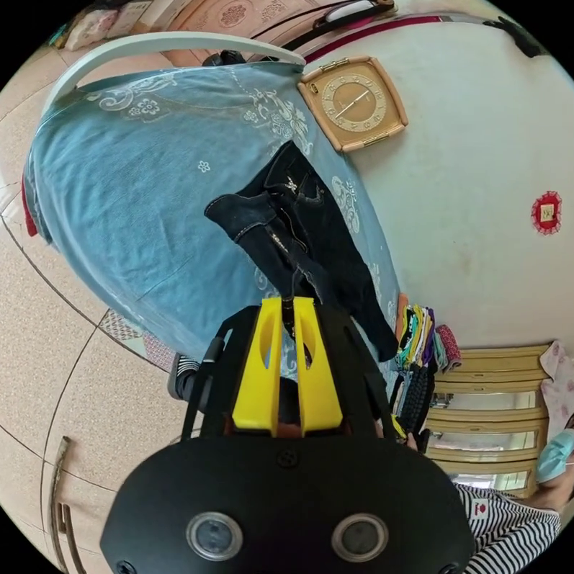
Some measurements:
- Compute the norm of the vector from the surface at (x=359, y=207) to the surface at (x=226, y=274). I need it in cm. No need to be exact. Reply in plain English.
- In the real scene, the surface at (x=359, y=207) and the surface at (x=226, y=274) are separated by 81 cm, point to point.
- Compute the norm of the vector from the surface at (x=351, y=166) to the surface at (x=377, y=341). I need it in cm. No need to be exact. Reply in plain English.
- In the real scene, the surface at (x=351, y=166) and the surface at (x=377, y=341) are separated by 88 cm, point to point.
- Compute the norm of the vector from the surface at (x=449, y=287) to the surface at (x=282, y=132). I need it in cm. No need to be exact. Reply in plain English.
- In the real scene, the surface at (x=449, y=287) and the surface at (x=282, y=132) are separated by 149 cm, point to point.
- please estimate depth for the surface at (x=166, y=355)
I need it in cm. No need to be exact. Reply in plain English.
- Looking through the camera, the surface at (x=166, y=355) is about 71 cm away.
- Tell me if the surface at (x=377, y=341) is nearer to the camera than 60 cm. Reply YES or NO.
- NO
